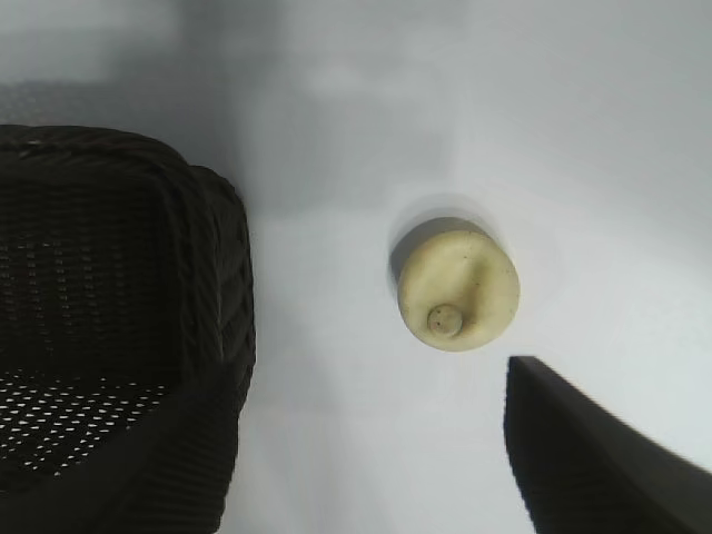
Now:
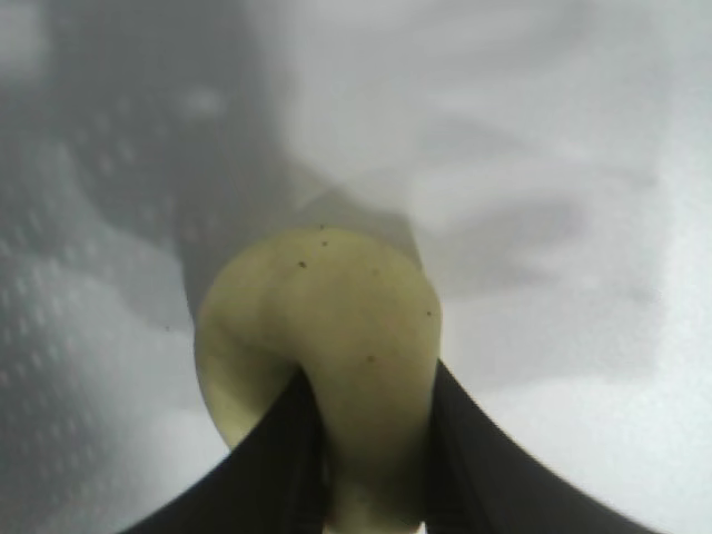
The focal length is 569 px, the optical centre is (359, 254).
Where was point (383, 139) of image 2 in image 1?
[491, 189]
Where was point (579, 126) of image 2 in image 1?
[576, 197]
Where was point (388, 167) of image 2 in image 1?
[491, 201]
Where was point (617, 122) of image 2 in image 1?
[593, 199]
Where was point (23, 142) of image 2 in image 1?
[330, 165]
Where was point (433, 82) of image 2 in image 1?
[517, 169]
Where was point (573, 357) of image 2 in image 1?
[561, 302]
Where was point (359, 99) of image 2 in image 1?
[484, 171]
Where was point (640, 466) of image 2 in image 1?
[585, 362]
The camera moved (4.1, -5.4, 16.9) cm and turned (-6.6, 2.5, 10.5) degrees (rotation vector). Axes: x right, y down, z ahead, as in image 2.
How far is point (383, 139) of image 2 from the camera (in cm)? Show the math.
In image 1: (491, 189)
Lens distortion: small
With the camera's turn undone = (491, 189) rotated by (6.6, -2.5, -10.5) degrees = (448, 101)
Parallax in x = 448 - 383 = 65 px
Pixels from centre = 448 - 359 = 89 px
Depth = (focal length * move right - pixels from centre * move ahead) / parallax = (569 * 4.1 - 89 * 16.9) / 65 = (2332.9 - 1504.1) / 65 = 828.8 / 65 = 12.8 cm
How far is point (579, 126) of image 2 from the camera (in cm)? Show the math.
In image 1: (576, 197)
Lens distortion: small
With the camera's turn undone = (576, 197) rotated by (6.6, -2.5, -10.5) degrees = (533, 94)
Parallax in x = 533 - 579 = -46 px
Pixels from centre = 533 - 359 = 174 px
Depth = (focal length * move right - pixels from centre * move ahead) / parallax = (569 * 4.1 - 174 * 16.9) / (-46) = (2332.9 - 2940.6) / (-46) = -607.7 / (-46) = 13.2 cm
